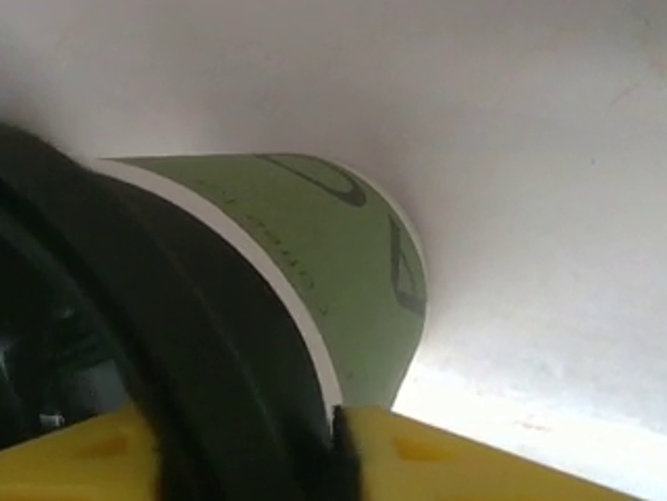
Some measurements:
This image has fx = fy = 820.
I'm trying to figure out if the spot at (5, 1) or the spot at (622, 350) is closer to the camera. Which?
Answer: Between the spot at (5, 1) and the spot at (622, 350), the one more in the foreground is the spot at (622, 350).
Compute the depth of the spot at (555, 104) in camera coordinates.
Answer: The estimated depth of the spot at (555, 104) from the camera is 0.187 m.
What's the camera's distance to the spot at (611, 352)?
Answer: The camera's distance to the spot at (611, 352) comes out to 0.196 m.
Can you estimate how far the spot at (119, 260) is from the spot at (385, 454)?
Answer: Straight-line distance, the spot at (385, 454) to the spot at (119, 260): 0.031 m.
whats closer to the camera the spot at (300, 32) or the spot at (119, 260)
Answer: Between the spot at (300, 32) and the spot at (119, 260), the one more in the foreground is the spot at (119, 260).
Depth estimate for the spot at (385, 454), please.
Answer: The spot at (385, 454) lies at roughly 0.081 m from the camera.
